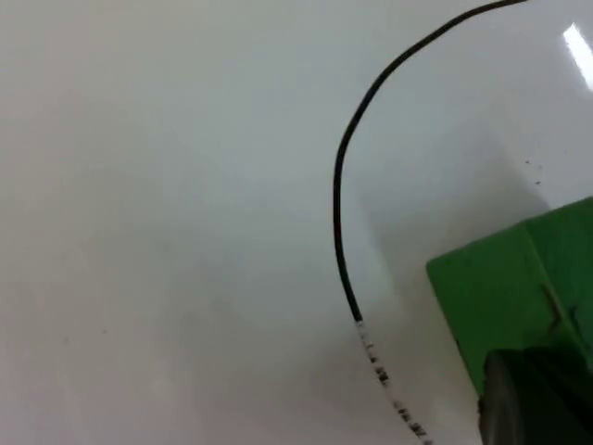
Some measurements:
Prompt: What's the camera's distance to the green cube at (518,297), in centimeters?
Response: 12.3 cm.

Prompt: What distance is point (146,372) from the camera at, in centimeters?
Response: 14.3 cm.

Prompt: What's the depth to point (16,181), in centimeters?
Response: 14.8 cm.

Prompt: Point (16,181) and the green cube at (518,297): distance, in centimeters?
Response: 12.6 cm.

Prompt: Would you say point (297,365) lies more than 9 cm from where the camera is? Reply YES or NO.
Response: YES.

